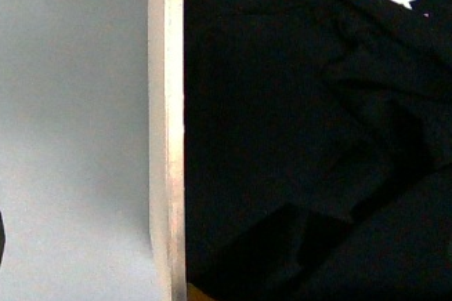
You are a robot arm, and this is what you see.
Operator: Please say if the black printed garment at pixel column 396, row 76 is on the left or right of the tool.
1: right 2: left
Robot: 1
Operator: Depth estimate for the black printed garment, please.
1: 573 millimetres 2: 315 millimetres
Robot: 2
